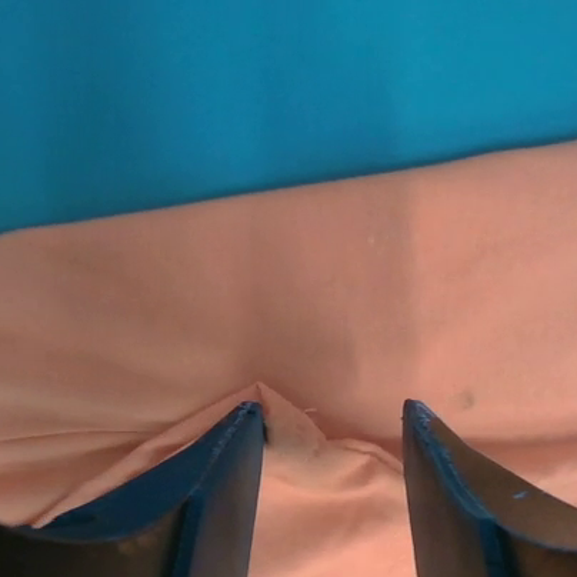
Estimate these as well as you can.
**how far to the cloth at (569, 296) from the fingertips**
0.086 m

